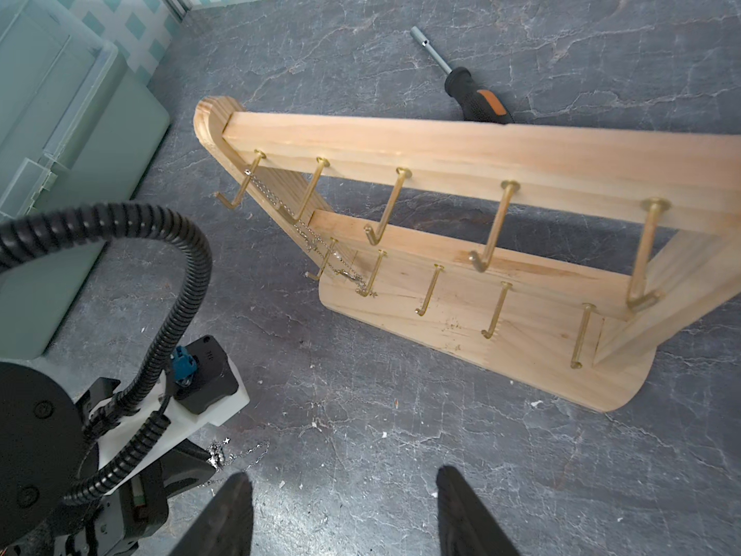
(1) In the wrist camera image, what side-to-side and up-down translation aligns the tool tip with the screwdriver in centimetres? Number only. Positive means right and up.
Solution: (+11.9, +9.7)
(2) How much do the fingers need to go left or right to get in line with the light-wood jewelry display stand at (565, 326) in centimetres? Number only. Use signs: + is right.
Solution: +15.9
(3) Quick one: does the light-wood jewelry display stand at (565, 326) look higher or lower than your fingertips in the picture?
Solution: higher
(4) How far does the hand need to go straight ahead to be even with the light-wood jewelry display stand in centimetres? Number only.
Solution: 15.5
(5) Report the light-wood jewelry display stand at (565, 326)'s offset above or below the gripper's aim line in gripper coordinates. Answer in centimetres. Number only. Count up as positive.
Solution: -3.8
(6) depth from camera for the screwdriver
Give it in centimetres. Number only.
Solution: 30.7
